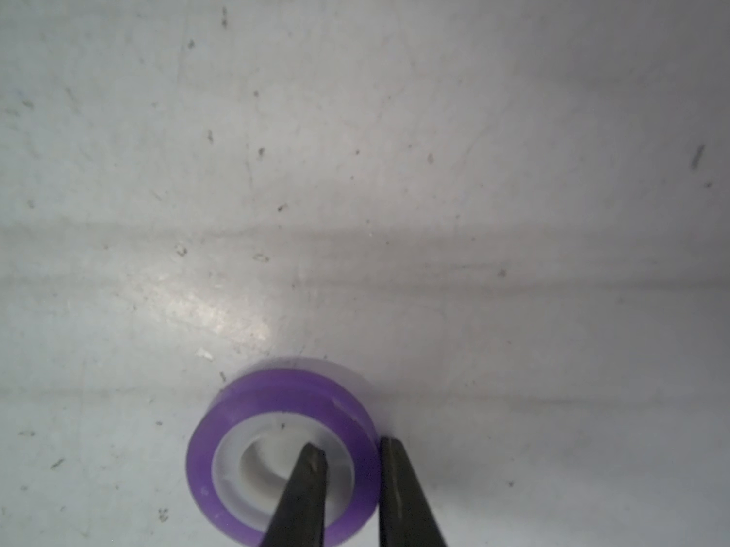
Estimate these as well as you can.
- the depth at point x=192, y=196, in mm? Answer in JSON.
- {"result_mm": 77}
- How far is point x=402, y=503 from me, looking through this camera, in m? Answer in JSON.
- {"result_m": 0.070}
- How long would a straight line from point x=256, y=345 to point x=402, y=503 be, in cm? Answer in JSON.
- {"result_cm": 4.9}
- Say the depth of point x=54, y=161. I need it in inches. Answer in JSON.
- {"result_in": 3.0}
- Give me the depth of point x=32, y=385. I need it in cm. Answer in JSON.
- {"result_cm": 9.0}
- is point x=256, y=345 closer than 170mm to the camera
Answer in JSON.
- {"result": true}
